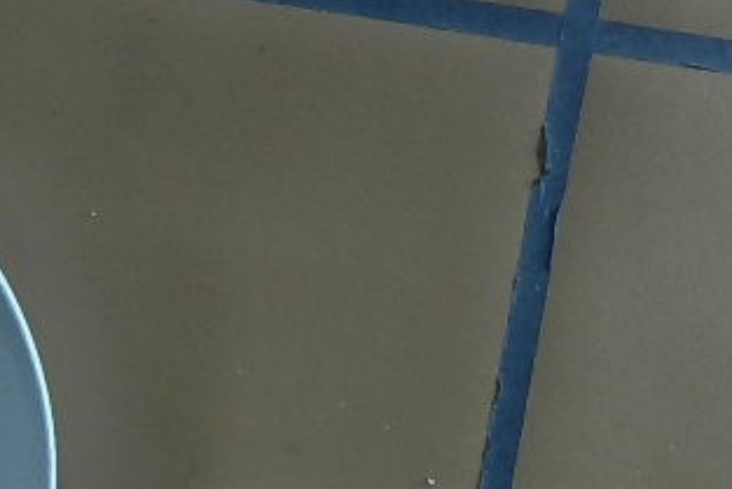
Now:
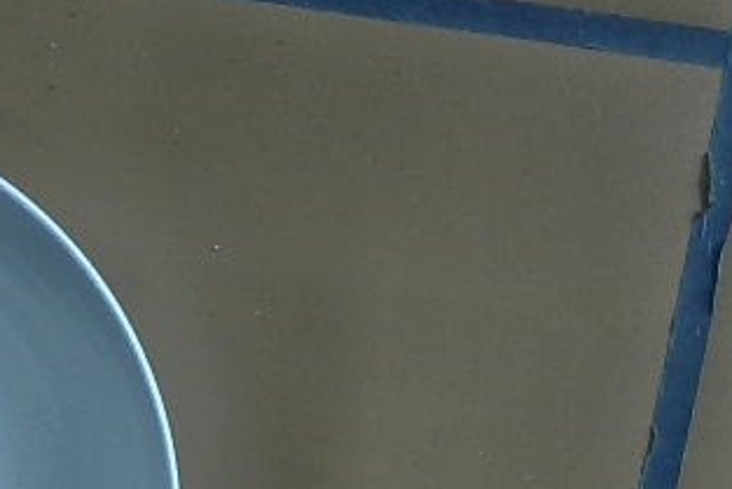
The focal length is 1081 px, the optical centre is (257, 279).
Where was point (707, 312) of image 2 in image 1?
[545, 270]
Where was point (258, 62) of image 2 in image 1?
[131, 37]
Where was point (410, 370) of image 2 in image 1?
[276, 328]
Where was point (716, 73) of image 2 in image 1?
[550, 52]
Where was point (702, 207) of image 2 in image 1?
[540, 174]
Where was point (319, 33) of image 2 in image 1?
[188, 12]
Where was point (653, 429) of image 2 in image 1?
[499, 379]
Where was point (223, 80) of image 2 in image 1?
[98, 55]
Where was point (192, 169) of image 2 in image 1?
[69, 139]
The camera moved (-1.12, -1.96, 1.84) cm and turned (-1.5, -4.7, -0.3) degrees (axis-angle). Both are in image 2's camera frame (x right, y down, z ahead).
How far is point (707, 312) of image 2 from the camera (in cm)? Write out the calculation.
Same point in image 1: (545, 270)
Lens distortion: small
Corrected for the turn = (545, 270) rotated by (1.5, 4.7, 0.3) degrees = (643, 243)
Shift in y = 243 - 312 = -69 px
Pixels from centre = 243 - 279 = -36 px
Depth = (focal length × move down - pixels from centre × move ahead) / shift = (1081 × (-1.96) - (-36) × 1.84) / (-69) = (-2118.76 - (-66.24)) / (-69) = -2052.52 / (-69) = 29.7 cm
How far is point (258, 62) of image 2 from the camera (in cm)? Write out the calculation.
Same point in image 1: (131, 37)
Lens distortion: small
Corrected for the turn = (131, 37) rotated by (1.5, 4.7, 0.3) degrees = (221, 8)
Shift in y = 8 - 62 = -54 px
Pixels from centre = 8 - 279 = -271 px
Depth = (focal length × move down - pixels from centre × move ahead) / shift = (1081 × (-1.96) - (-271) × 1.84) / (-54) = (-2118.76 - (-498.64)) / (-54) = -1620.12 / (-54) = 30.0 cm
